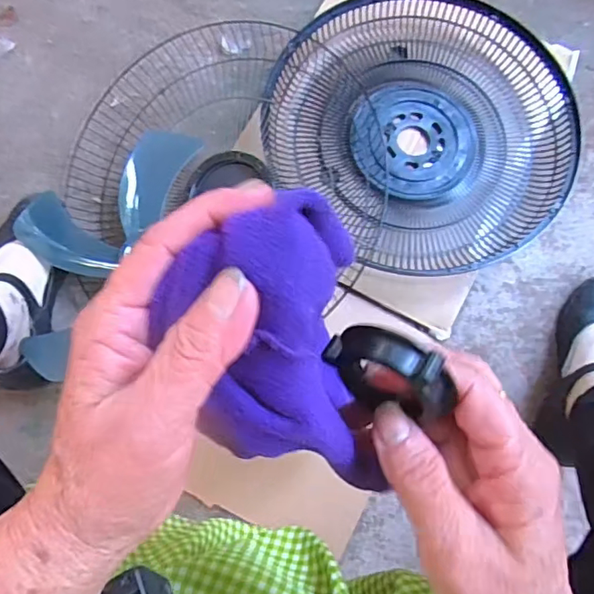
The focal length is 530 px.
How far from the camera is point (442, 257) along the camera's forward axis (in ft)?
2.233

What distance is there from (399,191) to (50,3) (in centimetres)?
57.9

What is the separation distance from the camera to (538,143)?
71.7cm

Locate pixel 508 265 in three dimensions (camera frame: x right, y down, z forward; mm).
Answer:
(282, -42, 699)

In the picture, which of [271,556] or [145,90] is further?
[145,90]

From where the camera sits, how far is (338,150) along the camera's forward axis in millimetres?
725

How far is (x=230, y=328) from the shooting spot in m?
0.173

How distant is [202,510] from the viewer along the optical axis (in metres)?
0.620

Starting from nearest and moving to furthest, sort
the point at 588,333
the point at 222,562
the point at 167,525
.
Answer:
the point at 222,562 < the point at 167,525 < the point at 588,333

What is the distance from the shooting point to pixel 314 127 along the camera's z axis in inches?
28.69

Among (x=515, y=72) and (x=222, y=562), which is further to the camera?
(x=515, y=72)

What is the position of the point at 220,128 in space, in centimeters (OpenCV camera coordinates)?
(-10.5, -23.3, 72.9)

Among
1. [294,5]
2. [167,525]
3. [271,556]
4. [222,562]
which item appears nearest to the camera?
[222,562]

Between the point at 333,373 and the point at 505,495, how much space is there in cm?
7.8

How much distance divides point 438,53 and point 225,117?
32.1cm

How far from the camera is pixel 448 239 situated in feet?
2.267

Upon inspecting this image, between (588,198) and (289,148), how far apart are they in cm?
42.0

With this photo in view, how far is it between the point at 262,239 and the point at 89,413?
81mm

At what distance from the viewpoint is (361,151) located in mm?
720

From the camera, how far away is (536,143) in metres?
0.720

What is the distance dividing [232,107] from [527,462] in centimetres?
65.3

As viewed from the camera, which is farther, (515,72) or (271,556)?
(515,72)

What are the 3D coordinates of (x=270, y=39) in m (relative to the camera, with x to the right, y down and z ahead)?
(-0.039, -0.381, 0.776)
